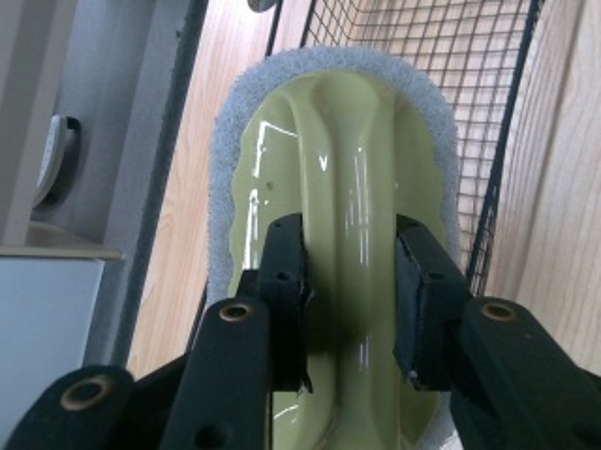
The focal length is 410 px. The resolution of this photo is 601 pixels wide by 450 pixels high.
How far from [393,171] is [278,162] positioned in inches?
1.14

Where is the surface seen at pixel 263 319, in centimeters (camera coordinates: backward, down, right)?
(-6.9, 1.6, -0.6)

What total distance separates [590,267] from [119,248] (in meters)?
1.470

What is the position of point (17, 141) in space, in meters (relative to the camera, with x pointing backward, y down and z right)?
(-1.139, -0.235, -0.793)

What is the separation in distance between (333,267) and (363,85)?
4.2cm

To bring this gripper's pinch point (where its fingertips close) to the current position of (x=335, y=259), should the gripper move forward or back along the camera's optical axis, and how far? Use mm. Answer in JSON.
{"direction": "back", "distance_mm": 24}

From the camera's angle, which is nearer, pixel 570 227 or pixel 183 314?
pixel 570 227

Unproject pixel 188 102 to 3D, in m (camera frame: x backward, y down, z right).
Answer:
(-0.461, -0.139, -0.126)

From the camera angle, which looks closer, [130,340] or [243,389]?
[243,389]

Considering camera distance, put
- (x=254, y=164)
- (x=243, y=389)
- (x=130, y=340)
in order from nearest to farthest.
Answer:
(x=243, y=389) < (x=254, y=164) < (x=130, y=340)

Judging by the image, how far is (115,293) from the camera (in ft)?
4.616

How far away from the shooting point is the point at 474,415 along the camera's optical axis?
0.068m

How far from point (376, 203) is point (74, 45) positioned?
2136 millimetres

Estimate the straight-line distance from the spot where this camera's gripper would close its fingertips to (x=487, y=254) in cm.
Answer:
19.9

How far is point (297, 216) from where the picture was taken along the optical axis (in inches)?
3.92

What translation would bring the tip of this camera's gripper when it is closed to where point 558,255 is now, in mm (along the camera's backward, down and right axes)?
(-141, 12, 153)

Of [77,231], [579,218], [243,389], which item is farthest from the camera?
[77,231]

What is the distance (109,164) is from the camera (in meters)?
1.548

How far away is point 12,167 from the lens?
3.739 ft

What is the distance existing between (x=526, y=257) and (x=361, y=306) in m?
0.222

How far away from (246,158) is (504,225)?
0.734ft

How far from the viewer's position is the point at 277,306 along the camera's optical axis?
0.076 metres

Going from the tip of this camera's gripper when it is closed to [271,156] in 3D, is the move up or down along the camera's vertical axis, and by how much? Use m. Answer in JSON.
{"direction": "up", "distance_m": 0.025}

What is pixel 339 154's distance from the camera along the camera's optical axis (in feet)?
0.300

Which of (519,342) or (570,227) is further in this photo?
(570,227)

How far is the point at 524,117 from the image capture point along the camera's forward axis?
0.271 m

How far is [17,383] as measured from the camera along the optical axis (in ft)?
4.039
